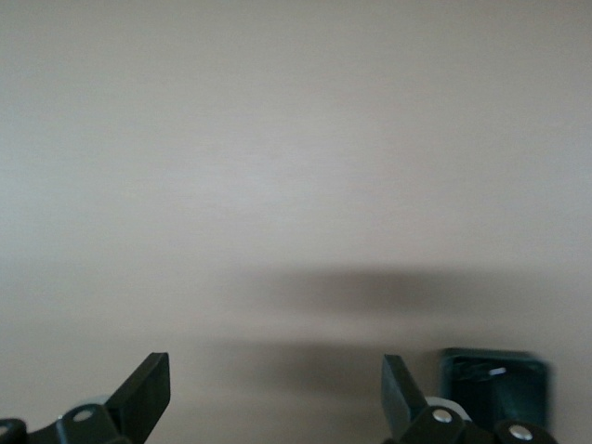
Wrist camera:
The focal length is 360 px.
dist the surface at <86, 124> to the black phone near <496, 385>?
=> Roughly 0.352 meters.
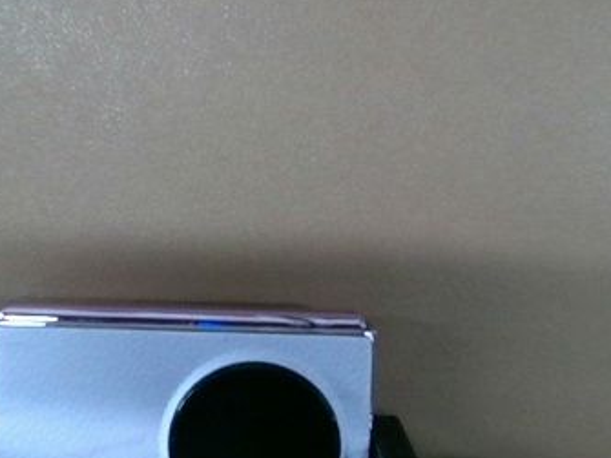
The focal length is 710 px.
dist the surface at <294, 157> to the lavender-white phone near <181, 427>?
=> Roughly 0.061 meters.
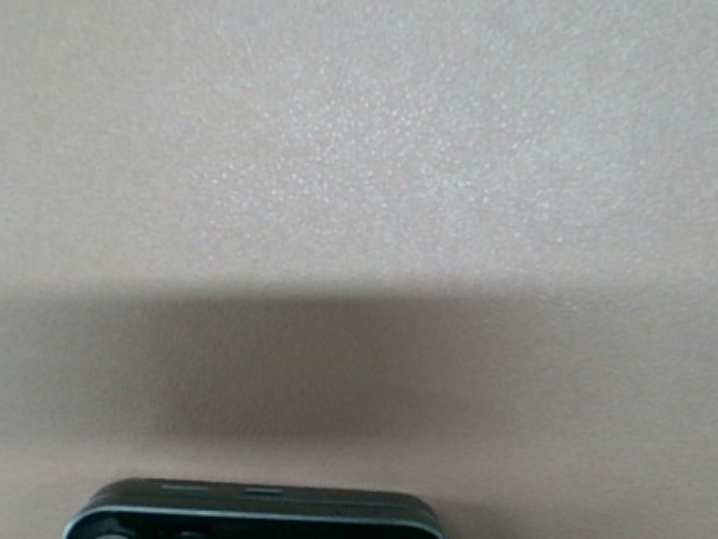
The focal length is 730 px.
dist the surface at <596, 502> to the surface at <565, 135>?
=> Roughly 0.070 meters.
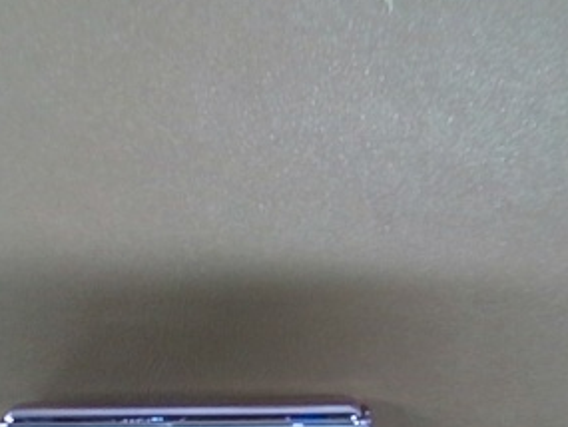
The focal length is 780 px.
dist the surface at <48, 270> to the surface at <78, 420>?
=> Roughly 0.033 meters.
